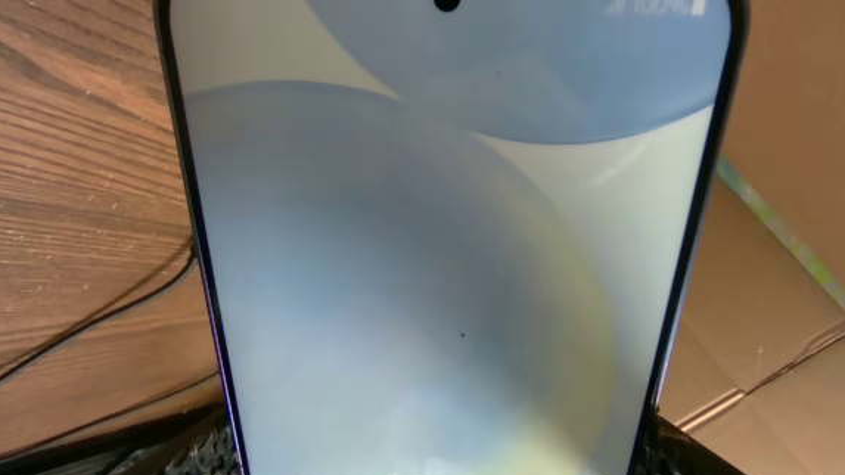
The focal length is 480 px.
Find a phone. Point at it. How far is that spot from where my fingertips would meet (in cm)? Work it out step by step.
Where the fingertips would meet: at (442, 435), depth ≈ 9.5 cm
Phone: at (450, 149), depth ≈ 6.9 cm
Ahead = object depth - fingertip depth = 6.9 - 9.5 = -2.6 cm
Right of the fingertips ≈ 0.1 cm
Down from the fingertips ≈ -5.0 cm
Total distance = sqrt(ahead^2 + right^2 + down^2) = sqrt((-2.6)^2 + 0.1^2 + (-5.0)^2) = 5.6 cm
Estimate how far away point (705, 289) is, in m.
0.879
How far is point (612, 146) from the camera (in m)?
0.067
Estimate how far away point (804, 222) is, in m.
0.721
